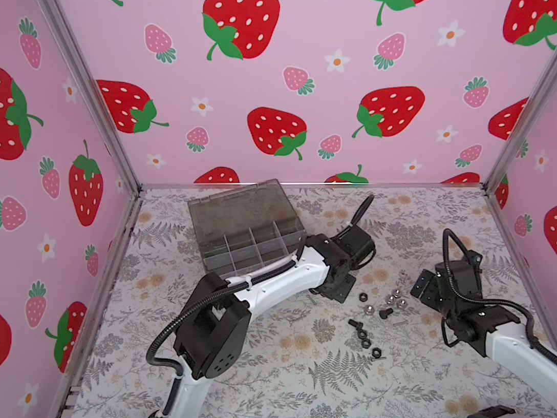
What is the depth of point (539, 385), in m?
0.511
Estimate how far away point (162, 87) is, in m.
0.997
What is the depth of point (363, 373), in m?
0.858
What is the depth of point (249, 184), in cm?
126.3
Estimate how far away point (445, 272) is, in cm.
68.1
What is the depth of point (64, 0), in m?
0.831
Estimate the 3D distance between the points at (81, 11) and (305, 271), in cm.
78.5
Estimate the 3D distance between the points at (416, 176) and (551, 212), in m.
0.398
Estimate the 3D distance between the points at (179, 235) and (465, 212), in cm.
88.7
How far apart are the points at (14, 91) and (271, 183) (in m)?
0.699
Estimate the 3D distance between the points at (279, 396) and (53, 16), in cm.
97.8
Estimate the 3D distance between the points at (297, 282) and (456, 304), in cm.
29.6
